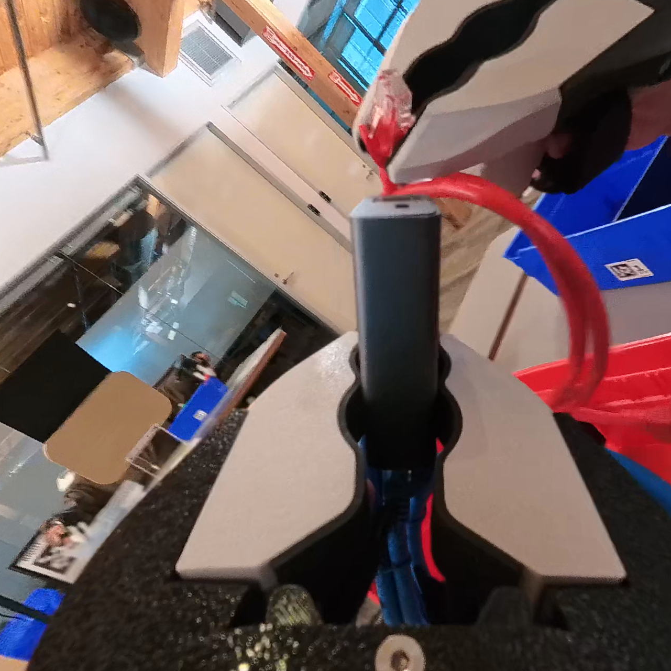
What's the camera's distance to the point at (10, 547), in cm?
about 311.4 cm

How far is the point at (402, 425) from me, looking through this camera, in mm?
about 95 mm

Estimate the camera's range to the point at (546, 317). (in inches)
about 21.8 in

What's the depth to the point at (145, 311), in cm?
about 389.1 cm

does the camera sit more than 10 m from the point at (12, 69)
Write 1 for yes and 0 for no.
0

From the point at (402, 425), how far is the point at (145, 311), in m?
about 4.113 m

